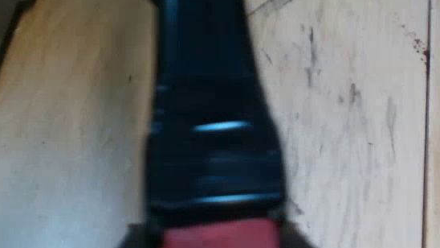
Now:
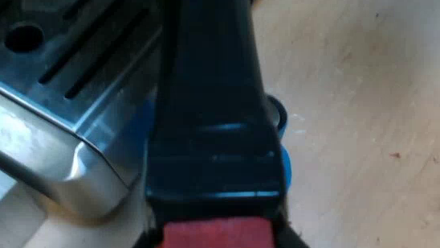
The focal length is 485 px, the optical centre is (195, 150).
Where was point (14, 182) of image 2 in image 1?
out of view
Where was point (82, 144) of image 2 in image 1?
out of view
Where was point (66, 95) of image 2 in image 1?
out of view
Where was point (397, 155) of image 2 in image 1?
hidden
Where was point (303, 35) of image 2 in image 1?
[54, 128]
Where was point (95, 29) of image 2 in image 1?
out of view
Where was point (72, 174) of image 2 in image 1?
out of view
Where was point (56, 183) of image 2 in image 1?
out of view
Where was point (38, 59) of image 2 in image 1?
out of view
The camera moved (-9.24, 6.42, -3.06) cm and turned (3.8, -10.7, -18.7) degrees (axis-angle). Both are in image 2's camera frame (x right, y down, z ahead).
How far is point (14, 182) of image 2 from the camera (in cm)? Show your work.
In image 1: out of view, so can't triangulate
Depth ≈ 21.4 cm
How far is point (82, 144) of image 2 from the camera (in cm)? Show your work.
In image 1: out of view, so can't triangulate
Depth ≈ 21.8 cm
